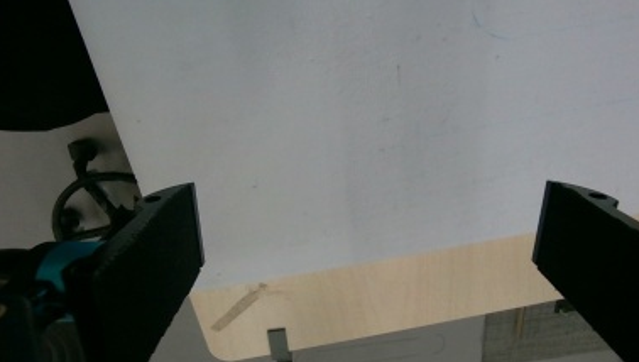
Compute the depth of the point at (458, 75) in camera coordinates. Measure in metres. 0.308
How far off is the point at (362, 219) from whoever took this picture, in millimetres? 354
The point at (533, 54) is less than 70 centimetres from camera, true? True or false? true
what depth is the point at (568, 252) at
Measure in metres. 0.086
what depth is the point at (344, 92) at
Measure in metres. 0.305
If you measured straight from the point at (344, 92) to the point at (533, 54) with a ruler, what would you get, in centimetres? 16.6
